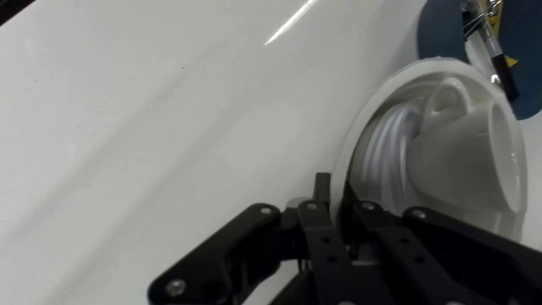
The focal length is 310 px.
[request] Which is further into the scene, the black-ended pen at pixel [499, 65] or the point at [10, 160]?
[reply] The black-ended pen at pixel [499, 65].
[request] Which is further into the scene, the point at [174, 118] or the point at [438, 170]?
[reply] The point at [174, 118].
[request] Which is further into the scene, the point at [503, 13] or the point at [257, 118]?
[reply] The point at [503, 13].
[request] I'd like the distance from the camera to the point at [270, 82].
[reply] 248 mm.
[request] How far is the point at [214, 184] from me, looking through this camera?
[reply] 230 mm.
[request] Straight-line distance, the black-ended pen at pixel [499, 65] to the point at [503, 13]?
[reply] 72 mm.
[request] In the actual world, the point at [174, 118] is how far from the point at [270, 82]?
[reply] 81 mm.
